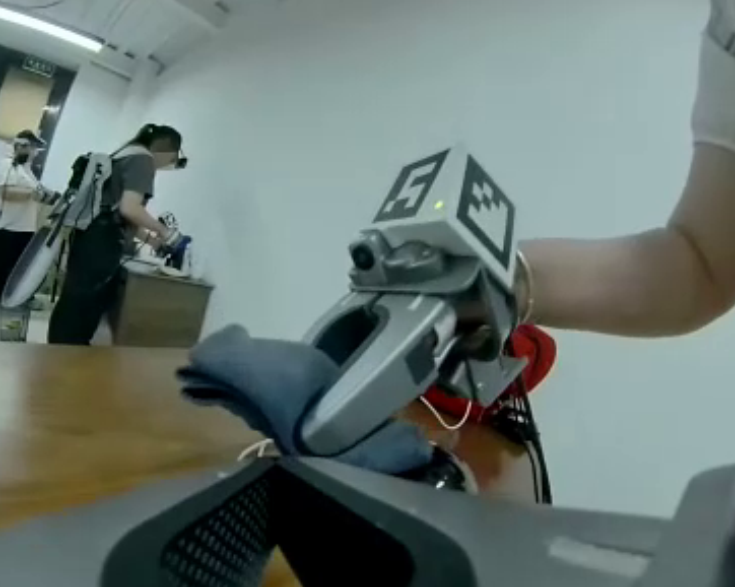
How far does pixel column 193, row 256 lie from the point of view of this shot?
Pixel column 193, row 256 has a depth from the camera of 1.61 m.
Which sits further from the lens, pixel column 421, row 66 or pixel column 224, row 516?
Given pixel column 224, row 516 and pixel column 421, row 66, the farther one from the lens is pixel column 421, row 66.
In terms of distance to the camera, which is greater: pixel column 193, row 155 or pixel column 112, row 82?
Between pixel column 193, row 155 and pixel column 112, row 82, the more distant from the lens is pixel column 112, row 82.
